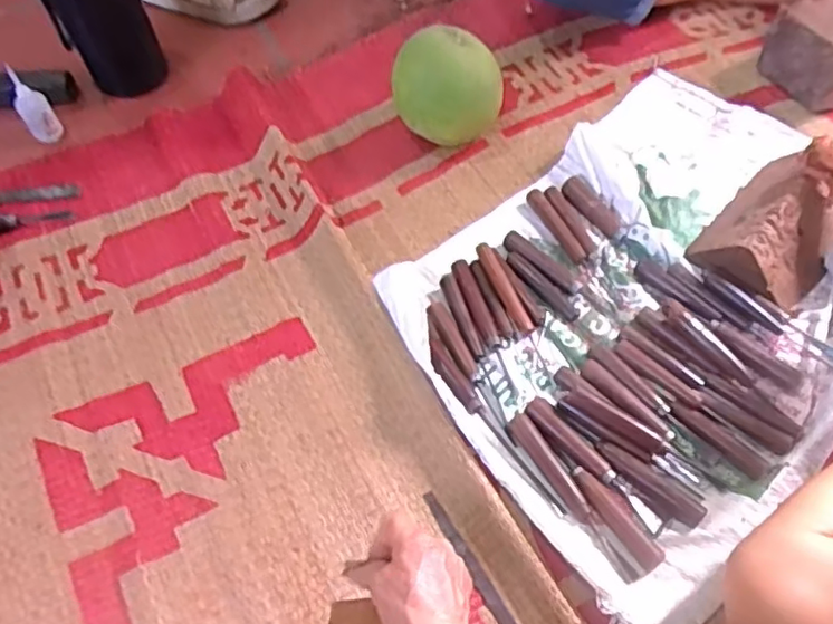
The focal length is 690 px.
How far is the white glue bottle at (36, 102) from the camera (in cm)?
86.3
